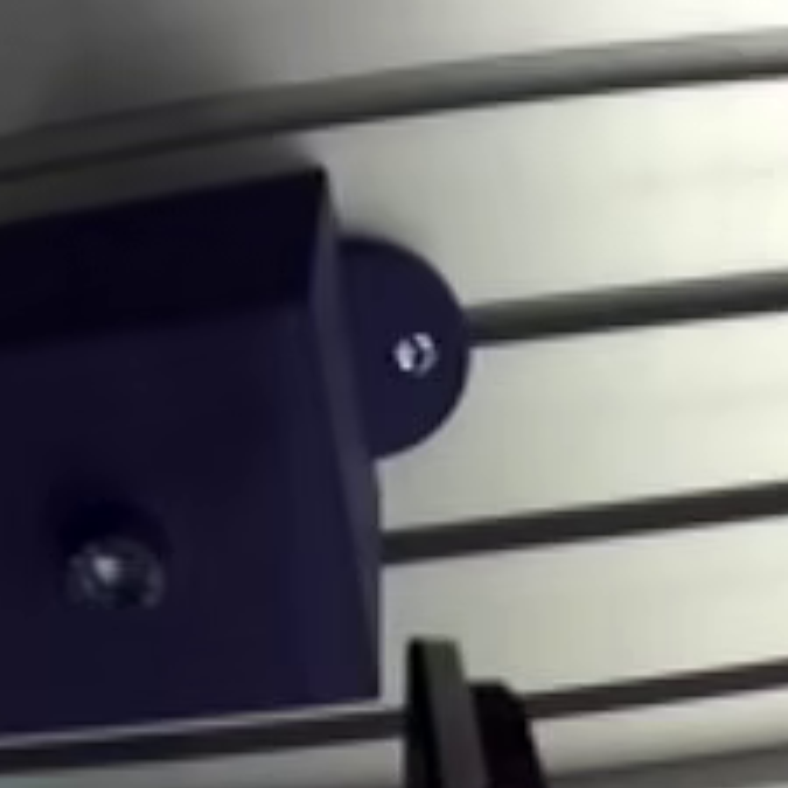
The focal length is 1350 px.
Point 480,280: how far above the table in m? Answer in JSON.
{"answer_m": 0.000}
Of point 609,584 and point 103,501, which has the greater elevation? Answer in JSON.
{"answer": "point 103,501"}
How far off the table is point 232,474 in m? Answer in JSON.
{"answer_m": 0.070}
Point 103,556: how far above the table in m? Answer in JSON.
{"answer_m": 0.076}
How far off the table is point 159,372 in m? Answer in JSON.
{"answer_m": 0.070}
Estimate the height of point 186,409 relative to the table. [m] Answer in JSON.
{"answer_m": 0.070}
